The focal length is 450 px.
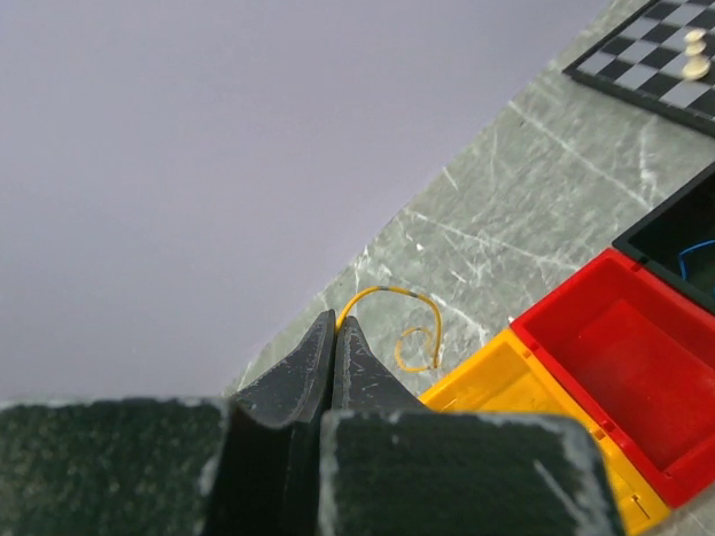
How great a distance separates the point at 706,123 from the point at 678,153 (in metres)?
0.038

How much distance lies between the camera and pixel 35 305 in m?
0.553

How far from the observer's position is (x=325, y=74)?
0.575 m

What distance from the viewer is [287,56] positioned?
1.788 feet

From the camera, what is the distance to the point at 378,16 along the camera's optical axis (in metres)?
0.570

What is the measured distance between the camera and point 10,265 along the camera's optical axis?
1.703ft

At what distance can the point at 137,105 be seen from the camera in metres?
0.499

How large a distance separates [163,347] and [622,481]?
58.6 cm

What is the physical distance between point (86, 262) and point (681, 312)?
0.632 metres

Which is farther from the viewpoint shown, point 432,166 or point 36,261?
point 432,166

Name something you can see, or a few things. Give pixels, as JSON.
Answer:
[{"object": "thin yellow cable", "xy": [438, 321]}]

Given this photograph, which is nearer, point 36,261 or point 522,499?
point 522,499

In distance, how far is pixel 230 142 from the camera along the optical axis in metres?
0.564

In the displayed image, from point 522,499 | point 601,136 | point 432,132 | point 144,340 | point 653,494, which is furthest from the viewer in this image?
point 432,132

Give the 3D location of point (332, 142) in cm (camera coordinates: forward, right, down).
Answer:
(62.4, -3.5, -17.4)

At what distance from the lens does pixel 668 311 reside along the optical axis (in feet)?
1.249

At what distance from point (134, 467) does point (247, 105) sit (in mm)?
574

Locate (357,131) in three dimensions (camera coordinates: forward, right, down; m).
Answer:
(0.632, 0.000, -0.192)
